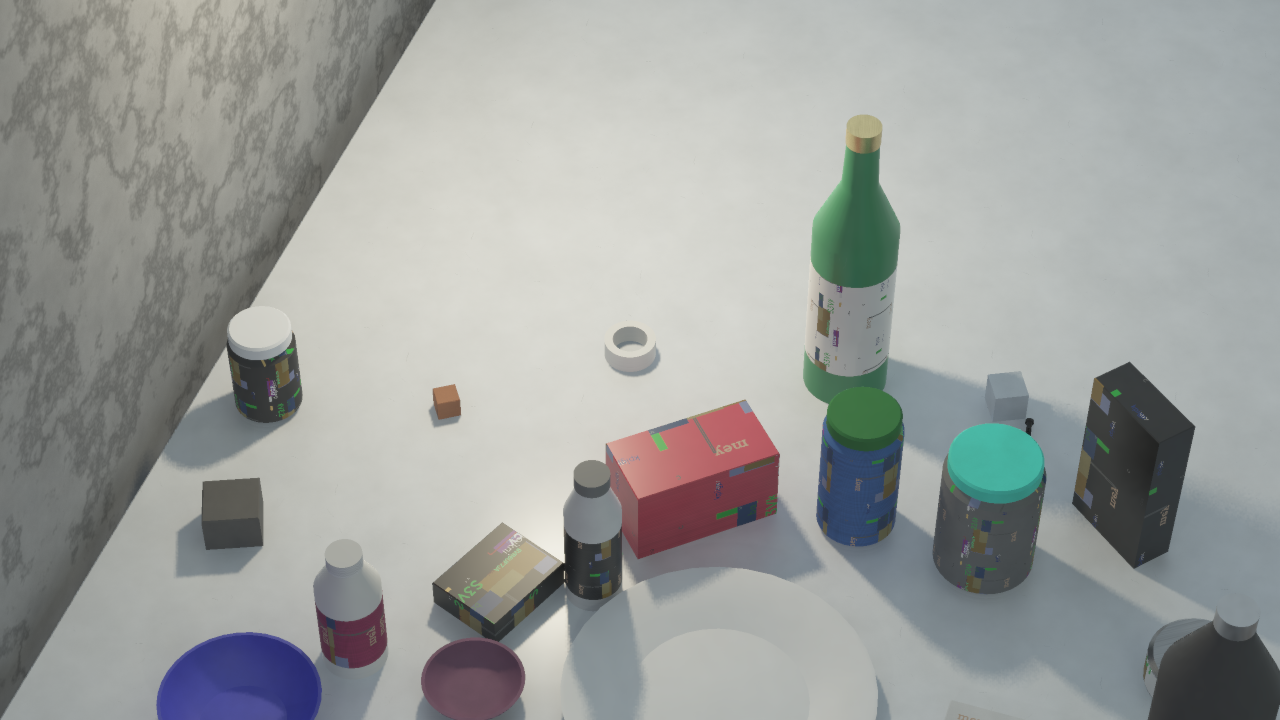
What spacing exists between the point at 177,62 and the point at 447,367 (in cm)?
37.9

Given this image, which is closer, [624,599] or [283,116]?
[624,599]

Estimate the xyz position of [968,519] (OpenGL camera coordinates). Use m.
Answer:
(0.270, -0.131, -2.229)

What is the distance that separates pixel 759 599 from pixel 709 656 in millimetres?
69

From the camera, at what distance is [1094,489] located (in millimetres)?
2322

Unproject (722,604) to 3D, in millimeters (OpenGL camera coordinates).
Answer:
(69, -205, -2275)

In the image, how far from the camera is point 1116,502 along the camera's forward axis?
2297 mm

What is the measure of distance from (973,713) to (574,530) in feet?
1.17

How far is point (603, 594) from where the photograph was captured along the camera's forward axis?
7.446 feet

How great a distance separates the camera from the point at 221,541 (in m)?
2.32

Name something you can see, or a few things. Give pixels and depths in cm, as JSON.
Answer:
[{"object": "jar", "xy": [264, 364], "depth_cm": 237.4}]

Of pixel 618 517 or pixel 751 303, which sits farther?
pixel 751 303

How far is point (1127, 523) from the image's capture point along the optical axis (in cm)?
229.4

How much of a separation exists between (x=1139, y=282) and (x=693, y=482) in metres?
0.54

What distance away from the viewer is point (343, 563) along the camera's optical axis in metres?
2.15

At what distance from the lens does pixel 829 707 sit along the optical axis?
2.20 metres

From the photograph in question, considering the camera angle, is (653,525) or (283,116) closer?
(653,525)

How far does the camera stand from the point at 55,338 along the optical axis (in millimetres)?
2200
